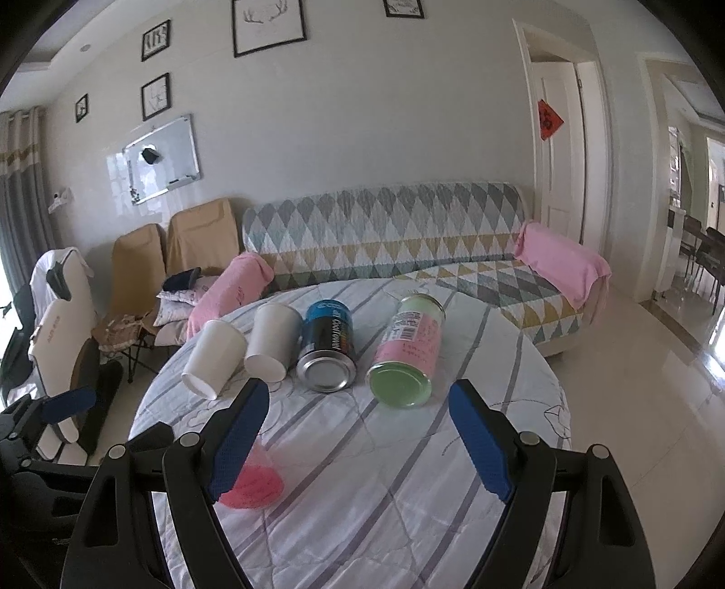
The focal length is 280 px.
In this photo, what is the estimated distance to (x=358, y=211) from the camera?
1.309 metres

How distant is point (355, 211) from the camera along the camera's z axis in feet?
4.296

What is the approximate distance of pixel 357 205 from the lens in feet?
4.312

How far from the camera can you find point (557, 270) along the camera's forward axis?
3.449 feet

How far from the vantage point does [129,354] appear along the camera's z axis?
140.0cm

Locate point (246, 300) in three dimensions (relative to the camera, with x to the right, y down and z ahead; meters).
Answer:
(-0.455, -0.043, 1.082)

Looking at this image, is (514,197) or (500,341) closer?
(500,341)

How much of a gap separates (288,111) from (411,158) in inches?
28.24

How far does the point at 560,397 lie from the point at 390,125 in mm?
1484

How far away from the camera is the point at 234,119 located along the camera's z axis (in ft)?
3.769

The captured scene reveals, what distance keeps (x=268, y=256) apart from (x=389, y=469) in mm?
1272

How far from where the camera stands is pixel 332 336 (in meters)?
0.297

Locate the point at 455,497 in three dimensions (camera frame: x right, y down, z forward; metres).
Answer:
(0.077, 0.147, 0.175)

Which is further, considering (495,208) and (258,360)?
(495,208)

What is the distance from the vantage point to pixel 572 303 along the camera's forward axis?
0.938 metres

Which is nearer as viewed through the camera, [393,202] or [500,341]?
[500,341]

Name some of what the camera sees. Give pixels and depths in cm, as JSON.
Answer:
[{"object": "pink cup", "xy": [258, 485], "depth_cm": 17.5}]

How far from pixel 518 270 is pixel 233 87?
1.815 metres
